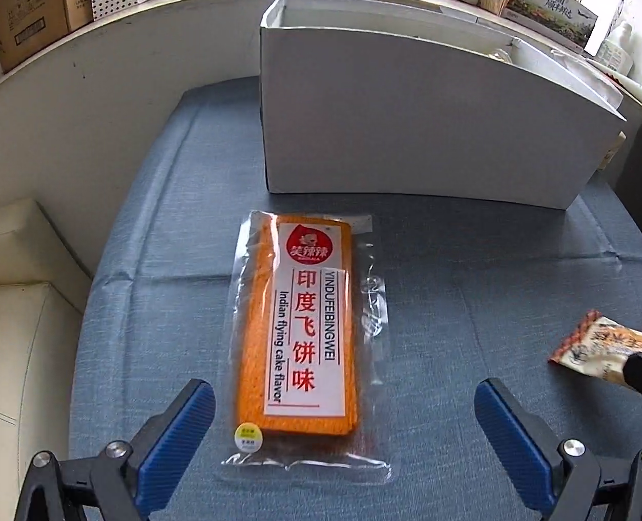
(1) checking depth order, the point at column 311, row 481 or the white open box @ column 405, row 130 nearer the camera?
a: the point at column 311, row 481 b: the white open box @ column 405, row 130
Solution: a: the point at column 311, row 481
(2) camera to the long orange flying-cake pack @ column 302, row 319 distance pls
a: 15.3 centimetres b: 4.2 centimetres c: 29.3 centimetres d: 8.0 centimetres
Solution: a: 15.3 centimetres
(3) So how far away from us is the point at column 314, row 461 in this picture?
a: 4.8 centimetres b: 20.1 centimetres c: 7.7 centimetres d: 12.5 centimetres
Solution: d: 12.5 centimetres
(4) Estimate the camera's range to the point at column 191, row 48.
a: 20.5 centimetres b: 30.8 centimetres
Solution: b: 30.8 centimetres
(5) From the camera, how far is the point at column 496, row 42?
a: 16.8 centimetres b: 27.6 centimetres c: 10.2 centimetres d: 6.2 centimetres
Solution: b: 27.6 centimetres
